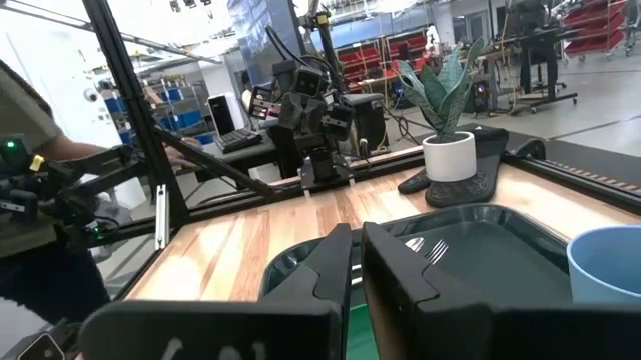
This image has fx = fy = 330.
Query: From the wrist camera view, is the cup at (604, 250) on the gripper's left side?
[A] No
[B] Yes
Result: A
Query: How far must the end effector move forward until its tips are level with the cup at (604, 250)?
[A] 8.4 cm
[B] 17.8 cm
[C] 25.8 cm
[D] 12.2 cm
Result: D
